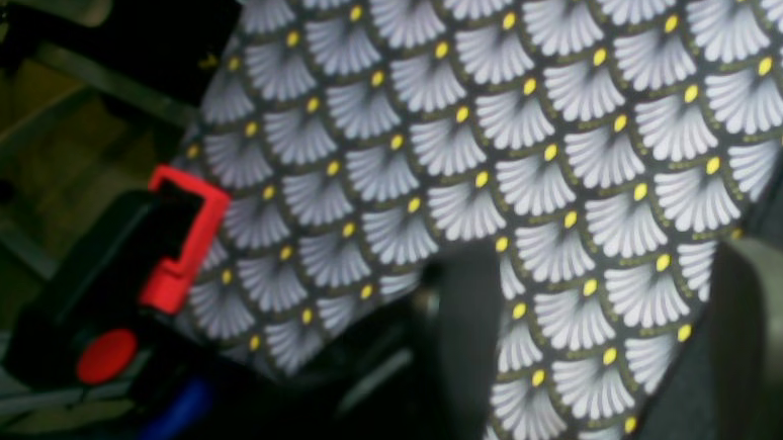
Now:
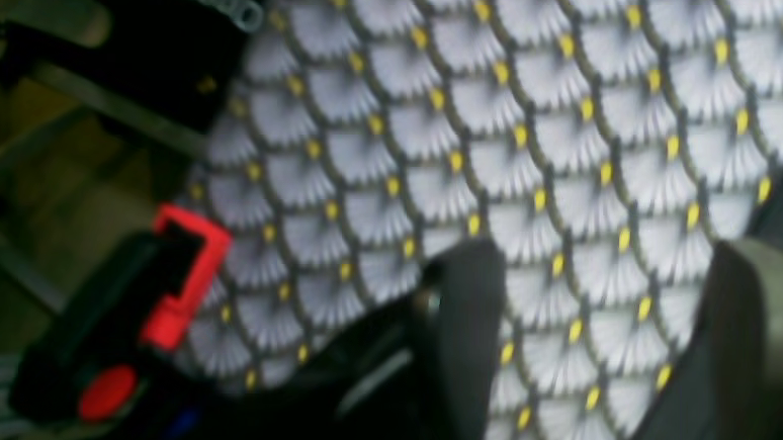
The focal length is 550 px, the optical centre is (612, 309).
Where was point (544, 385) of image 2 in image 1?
[558, 345]
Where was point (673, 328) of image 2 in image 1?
[692, 284]
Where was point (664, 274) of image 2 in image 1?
[682, 228]
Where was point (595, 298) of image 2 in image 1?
[610, 255]
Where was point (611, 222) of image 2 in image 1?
[626, 175]
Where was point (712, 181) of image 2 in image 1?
[733, 130]
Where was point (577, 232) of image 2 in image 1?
[590, 187]
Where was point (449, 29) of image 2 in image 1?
out of view
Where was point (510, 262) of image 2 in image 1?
[520, 217]
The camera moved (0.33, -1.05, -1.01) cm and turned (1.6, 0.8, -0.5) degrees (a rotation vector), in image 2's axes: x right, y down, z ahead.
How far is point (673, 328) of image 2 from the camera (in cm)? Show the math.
Same point in image 1: (692, 284)
Lens distortion: small
Corrected for the turn = (692, 284) rotated by (-1.6, -0.8, 0.5) degrees = (684, 300)
Shift in y = 300 - 328 = -28 px
Pixels from centre = 300 - 309 = -9 px
Depth = (focal length * move down - pixels from centre * move ahead) / shift = (550 * (-1.05) - (-9) * (-1.01)) / (-28) = (-577.5 - 9.09) / (-28) = -586.59 / (-28) = 20.9 cm
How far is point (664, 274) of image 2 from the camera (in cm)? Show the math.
Same point in image 1: (682, 228)
Lens distortion: small
Corrected for the turn = (682, 228) rotated by (-1.6, -0.8, 0.5) degrees = (675, 244)
Shift in y = 244 - 274 = -30 px
Pixels from centre = 244 - 309 = -65 px
Depth = (focal length * move down - pixels from centre * move ahead) / shift = (550 * (-1.05) - (-65) * (-1.01)) / (-30) = (-577.5 - 65.65) / (-30) = -643.15 / (-30) = 21.4 cm
